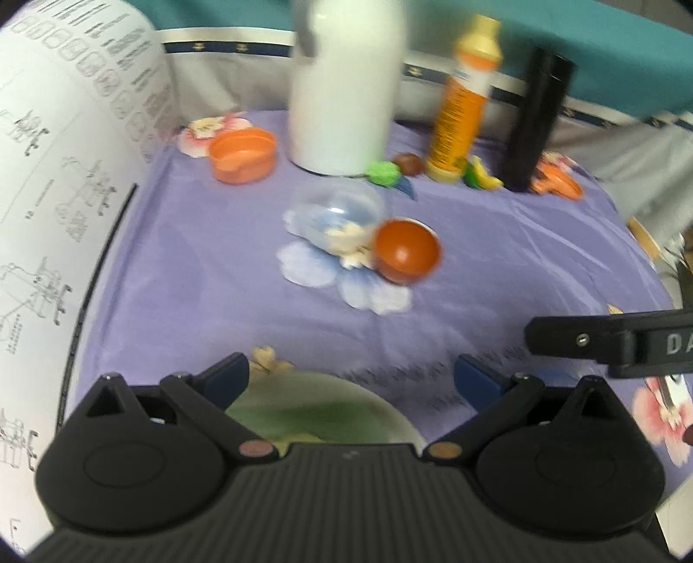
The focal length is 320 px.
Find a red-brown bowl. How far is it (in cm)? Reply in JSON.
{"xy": [405, 251], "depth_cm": 30.8}
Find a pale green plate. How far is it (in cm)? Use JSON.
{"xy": [321, 407], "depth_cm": 20.6}
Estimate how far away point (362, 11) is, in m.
0.25
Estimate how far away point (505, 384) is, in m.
0.10
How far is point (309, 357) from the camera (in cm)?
24.6
